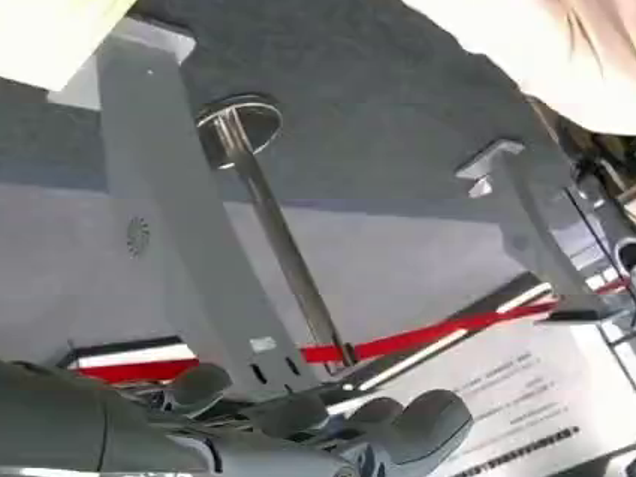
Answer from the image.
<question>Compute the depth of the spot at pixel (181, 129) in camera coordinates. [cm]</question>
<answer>154.0 cm.</answer>
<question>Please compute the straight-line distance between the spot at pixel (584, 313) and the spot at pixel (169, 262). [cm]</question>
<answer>217.5 cm.</answer>
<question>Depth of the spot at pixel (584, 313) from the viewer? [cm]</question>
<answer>290.4 cm.</answer>
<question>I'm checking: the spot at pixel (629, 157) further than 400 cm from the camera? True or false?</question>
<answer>False.</answer>
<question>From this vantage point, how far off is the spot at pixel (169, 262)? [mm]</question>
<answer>1355 mm.</answer>
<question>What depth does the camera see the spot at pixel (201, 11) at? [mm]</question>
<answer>1618 mm.</answer>
